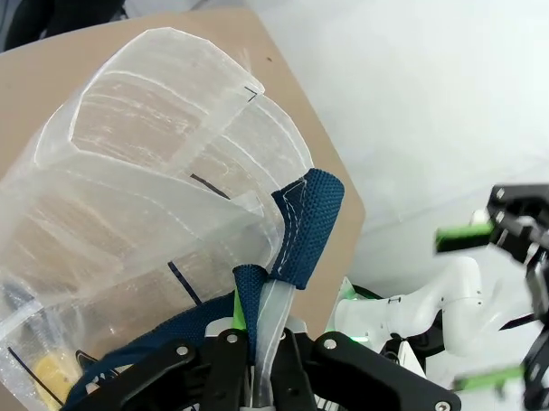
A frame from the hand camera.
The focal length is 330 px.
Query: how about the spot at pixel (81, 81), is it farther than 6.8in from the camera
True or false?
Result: true
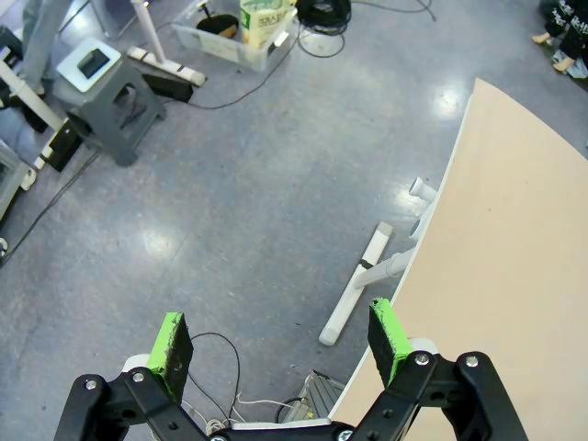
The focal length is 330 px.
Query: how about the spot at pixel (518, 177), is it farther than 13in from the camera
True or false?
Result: true
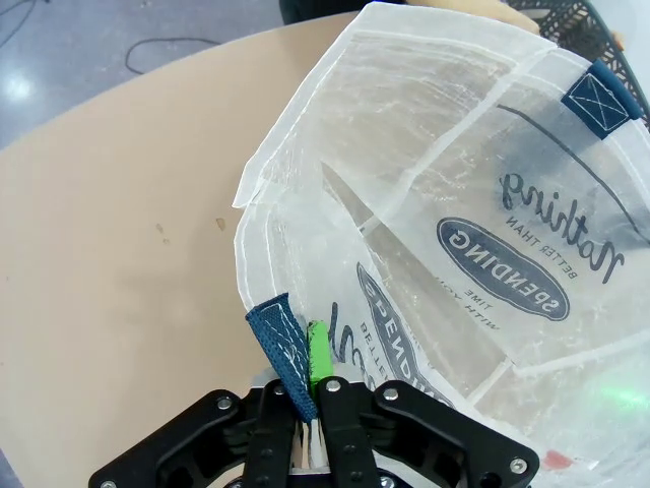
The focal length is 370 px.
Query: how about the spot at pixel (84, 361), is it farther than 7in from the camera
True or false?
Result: true
